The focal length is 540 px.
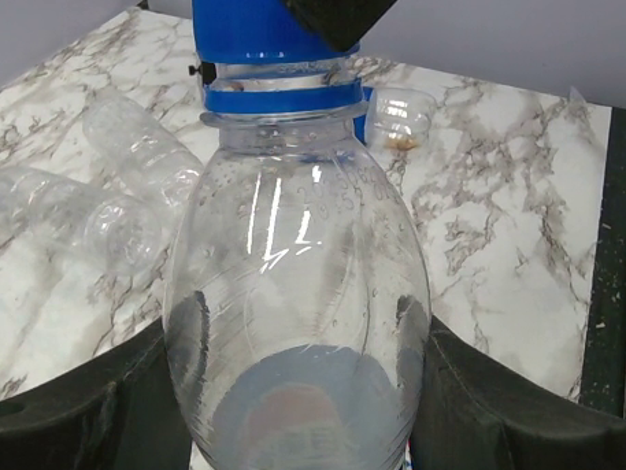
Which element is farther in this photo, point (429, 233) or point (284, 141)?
point (429, 233)

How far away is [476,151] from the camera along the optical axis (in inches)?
22.66

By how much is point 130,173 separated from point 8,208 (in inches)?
4.22

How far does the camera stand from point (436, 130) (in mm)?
603

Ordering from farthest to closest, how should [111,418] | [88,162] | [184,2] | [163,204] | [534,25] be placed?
[184,2]
[534,25]
[88,162]
[163,204]
[111,418]

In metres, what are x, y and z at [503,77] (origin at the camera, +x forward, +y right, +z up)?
(0.713, 0.255, 0.211)

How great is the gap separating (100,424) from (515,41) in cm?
71.9

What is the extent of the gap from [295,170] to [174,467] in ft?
0.223

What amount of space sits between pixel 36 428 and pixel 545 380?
38.9 cm

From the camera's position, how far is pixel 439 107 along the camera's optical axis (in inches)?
25.06

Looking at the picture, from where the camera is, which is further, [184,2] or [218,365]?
[184,2]

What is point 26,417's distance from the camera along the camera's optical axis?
7.1 cm

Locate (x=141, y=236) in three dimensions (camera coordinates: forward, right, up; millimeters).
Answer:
(454, -144, -1)

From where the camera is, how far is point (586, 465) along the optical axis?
45 mm

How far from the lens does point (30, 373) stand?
1.297 ft

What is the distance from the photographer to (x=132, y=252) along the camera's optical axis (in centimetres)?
45.6

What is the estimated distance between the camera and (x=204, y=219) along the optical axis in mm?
101
